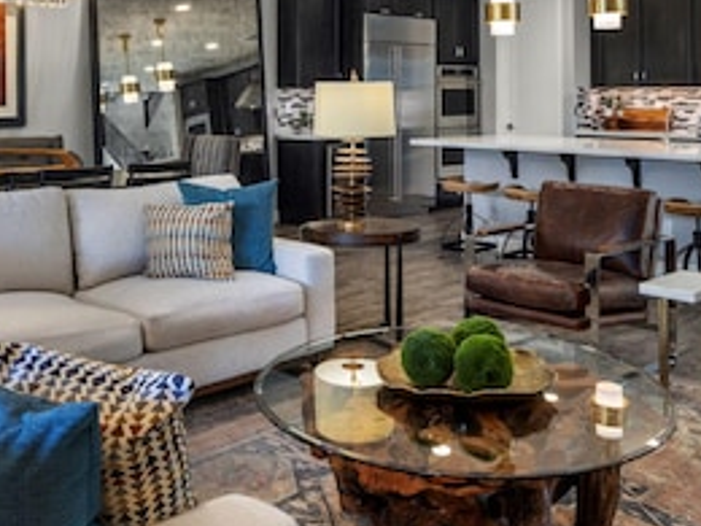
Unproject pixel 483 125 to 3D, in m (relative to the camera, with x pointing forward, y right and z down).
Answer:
(10.75, 1.50, -1.55)

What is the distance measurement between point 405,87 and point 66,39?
3691mm

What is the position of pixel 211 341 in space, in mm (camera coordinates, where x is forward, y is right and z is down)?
(3911, -575, 321)

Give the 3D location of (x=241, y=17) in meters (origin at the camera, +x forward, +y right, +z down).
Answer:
(8.50, -0.99, -2.21)

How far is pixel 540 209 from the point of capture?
15.8 feet

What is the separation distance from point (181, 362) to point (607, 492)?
1.80 meters

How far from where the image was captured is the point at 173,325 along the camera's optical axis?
3734mm

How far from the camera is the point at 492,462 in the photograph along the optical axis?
223 centimetres

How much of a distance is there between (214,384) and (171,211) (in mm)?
824

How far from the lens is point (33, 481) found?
129 centimetres

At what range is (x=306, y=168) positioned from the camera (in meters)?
8.75

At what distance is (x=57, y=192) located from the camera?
13.7ft

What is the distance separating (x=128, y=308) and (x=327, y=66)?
5909 mm

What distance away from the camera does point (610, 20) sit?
255 inches

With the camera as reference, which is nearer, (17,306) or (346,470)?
(346,470)

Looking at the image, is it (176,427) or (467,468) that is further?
(467,468)

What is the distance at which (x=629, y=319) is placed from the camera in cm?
424

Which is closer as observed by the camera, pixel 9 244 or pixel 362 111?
pixel 9 244

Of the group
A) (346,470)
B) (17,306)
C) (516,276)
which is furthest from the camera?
(516,276)

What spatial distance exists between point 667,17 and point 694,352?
5441 millimetres

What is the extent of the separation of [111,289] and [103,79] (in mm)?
3942

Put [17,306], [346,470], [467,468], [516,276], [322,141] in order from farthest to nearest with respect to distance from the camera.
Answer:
[322,141], [516,276], [17,306], [346,470], [467,468]

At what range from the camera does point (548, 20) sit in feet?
32.5
